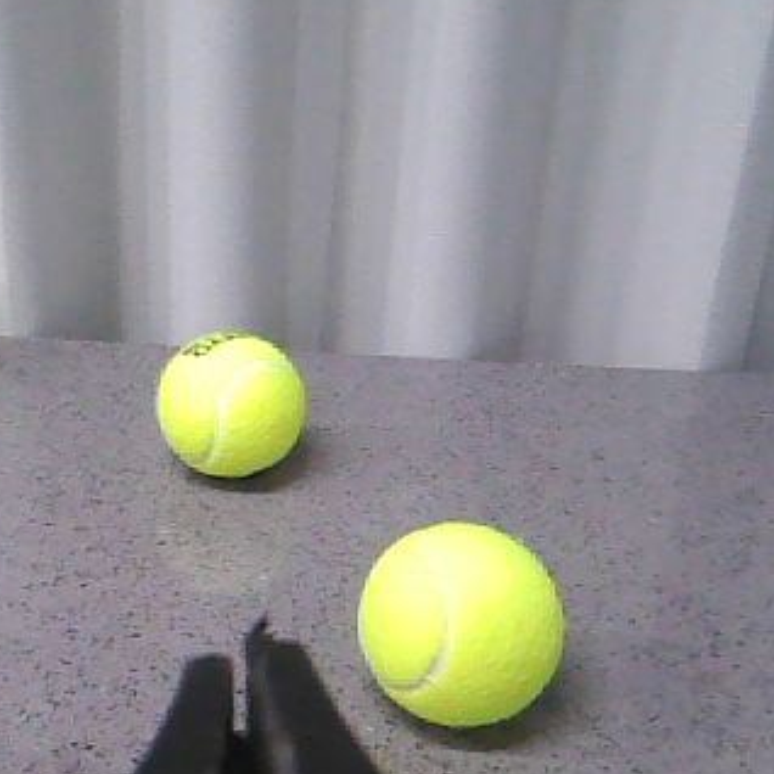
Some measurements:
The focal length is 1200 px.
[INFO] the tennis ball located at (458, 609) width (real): 65 mm.
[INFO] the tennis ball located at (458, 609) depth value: 374 mm.
